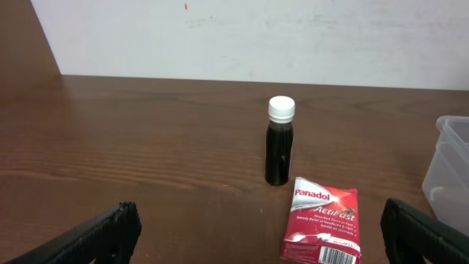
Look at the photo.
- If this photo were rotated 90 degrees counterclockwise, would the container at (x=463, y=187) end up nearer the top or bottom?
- top
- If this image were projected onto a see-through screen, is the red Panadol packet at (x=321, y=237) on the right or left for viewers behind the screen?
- left
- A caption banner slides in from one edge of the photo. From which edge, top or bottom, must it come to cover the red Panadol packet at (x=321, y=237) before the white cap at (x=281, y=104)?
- bottom
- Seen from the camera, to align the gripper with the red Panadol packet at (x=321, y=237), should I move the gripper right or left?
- right
